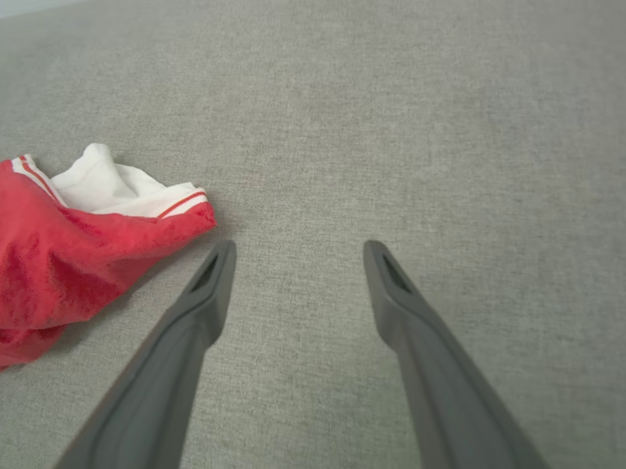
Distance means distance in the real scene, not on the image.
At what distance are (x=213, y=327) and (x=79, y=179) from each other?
185 mm

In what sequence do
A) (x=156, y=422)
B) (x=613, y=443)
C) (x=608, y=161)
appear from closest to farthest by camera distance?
(x=156, y=422), (x=613, y=443), (x=608, y=161)

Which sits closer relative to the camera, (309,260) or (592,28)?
(309,260)

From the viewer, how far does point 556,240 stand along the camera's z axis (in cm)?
16.7

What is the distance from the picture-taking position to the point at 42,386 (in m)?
0.178

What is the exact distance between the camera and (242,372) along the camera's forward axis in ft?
0.537

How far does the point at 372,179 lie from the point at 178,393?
15.6 centimetres

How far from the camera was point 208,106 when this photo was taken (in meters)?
0.230

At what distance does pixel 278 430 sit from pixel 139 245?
115 mm

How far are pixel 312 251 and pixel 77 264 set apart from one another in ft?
0.393

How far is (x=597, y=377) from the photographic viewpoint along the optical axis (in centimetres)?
14.4

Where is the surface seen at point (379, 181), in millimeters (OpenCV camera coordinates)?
(39, -31, 189)

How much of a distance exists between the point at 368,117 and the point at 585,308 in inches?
6.12

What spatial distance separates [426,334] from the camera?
75 mm

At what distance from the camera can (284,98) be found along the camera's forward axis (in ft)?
0.728

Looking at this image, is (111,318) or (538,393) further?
(111,318)

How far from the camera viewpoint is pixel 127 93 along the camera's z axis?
249mm

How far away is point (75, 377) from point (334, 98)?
24.0 centimetres

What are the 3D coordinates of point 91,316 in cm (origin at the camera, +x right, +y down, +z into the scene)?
(-12.2, 4.5, 16.6)

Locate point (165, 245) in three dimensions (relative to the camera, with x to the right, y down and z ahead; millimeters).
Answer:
(-76, 6, 159)

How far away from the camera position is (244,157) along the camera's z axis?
207 mm

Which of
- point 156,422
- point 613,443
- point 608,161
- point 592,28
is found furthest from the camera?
point 592,28
